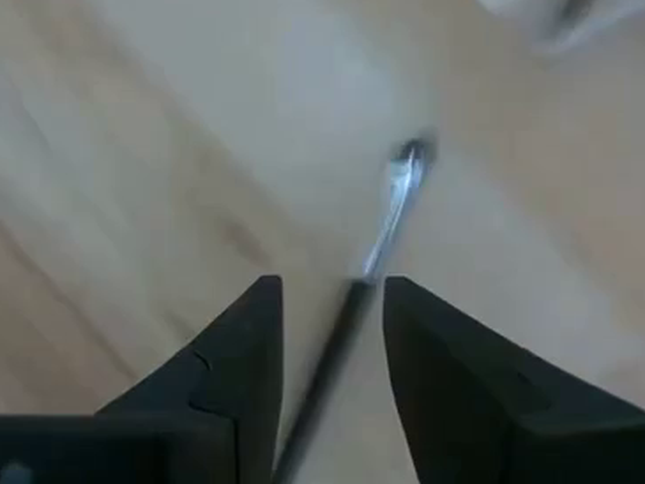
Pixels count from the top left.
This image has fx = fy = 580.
Q1. Depth estimate for the thin brush at (393, 204), please. A rough figure will do. Use a full sentence.
A1. The thin brush at (393, 204) has a depth from the camera of 14 centimetres.

Q2. Where does the thin brush at (393, 204) sit, left or right, with respect to the gripper? Use a full sentence.
A2. Relative to my fingers, the thin brush at (393, 204) is on my right.

